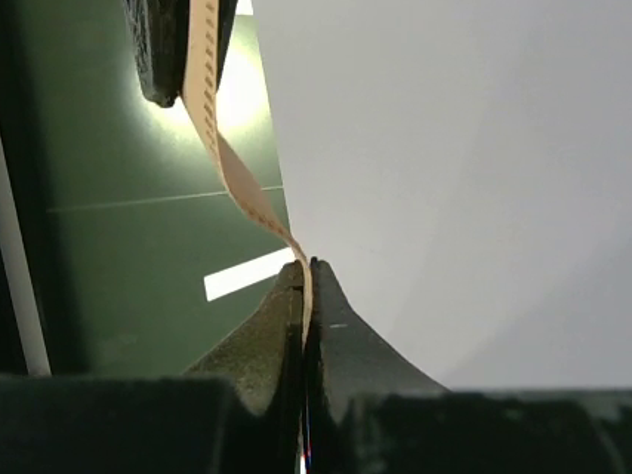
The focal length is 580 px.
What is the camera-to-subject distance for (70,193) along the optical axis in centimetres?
235.5

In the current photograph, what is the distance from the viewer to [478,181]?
641 millimetres

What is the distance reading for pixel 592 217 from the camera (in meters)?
0.579

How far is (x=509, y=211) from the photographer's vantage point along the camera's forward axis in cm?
62.9

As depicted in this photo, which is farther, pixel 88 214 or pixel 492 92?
pixel 88 214

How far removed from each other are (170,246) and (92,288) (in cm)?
60.8

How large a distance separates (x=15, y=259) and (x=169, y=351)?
1.133 metres

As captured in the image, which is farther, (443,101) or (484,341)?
(484,341)

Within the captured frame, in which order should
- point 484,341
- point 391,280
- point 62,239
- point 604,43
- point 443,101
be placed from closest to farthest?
1. point 604,43
2. point 443,101
3. point 484,341
4. point 391,280
5. point 62,239

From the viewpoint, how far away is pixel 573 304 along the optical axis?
0.613 meters

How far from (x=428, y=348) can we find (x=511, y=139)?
28.2cm

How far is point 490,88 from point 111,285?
2018mm

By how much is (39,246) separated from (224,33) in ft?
9.233

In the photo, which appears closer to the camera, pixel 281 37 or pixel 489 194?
pixel 489 194

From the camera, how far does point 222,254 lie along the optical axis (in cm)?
187.1

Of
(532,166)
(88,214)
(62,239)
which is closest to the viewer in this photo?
(532,166)

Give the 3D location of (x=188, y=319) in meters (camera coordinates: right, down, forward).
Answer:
(-0.448, 0.287, 2.063)

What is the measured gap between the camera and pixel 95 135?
2.148 metres

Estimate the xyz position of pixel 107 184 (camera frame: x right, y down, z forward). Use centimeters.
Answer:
(-78.7, -19.9, 217.4)

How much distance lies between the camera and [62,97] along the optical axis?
2223mm

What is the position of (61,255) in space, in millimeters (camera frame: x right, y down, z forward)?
(-1105, 79, 2518)

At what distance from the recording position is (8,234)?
2759 millimetres

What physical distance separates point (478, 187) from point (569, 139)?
0.109m
